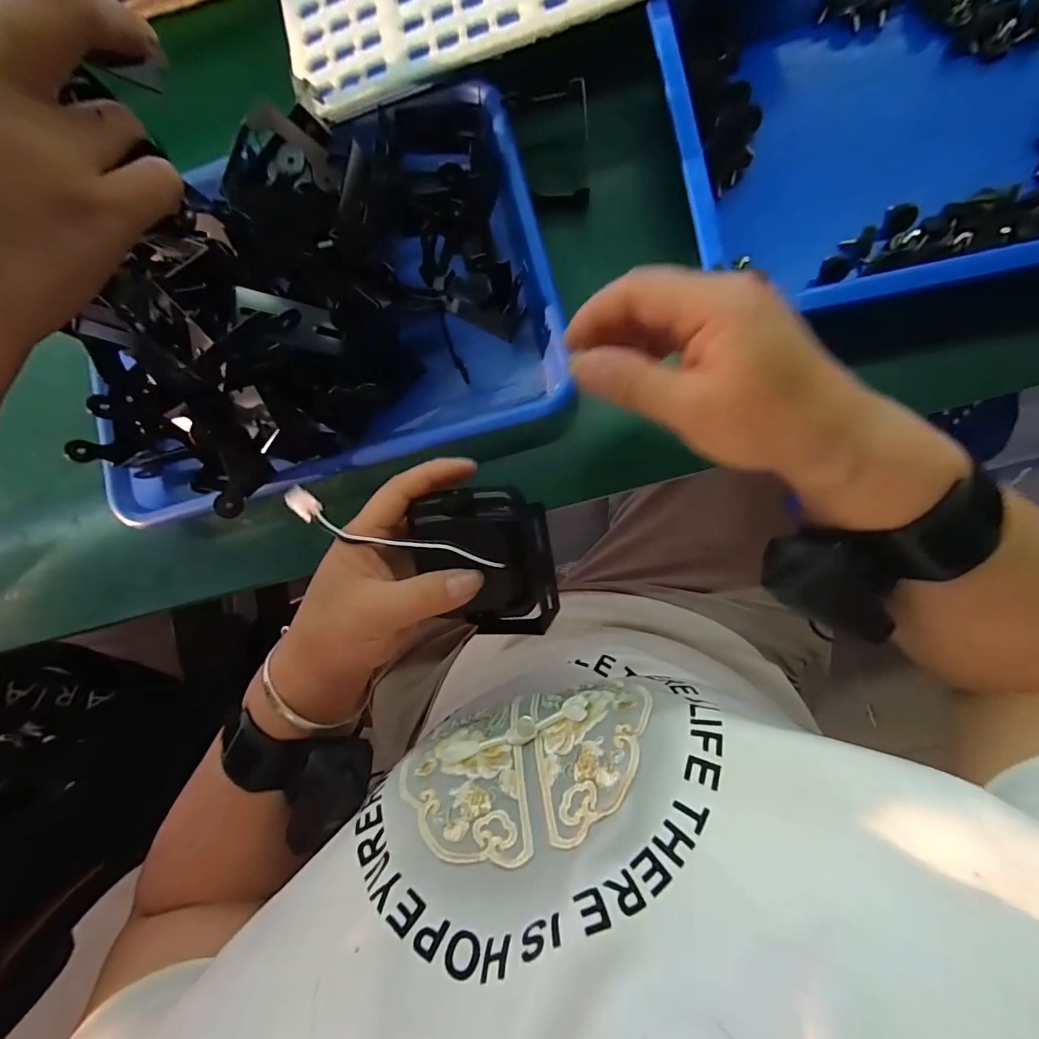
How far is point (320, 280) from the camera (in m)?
0.252
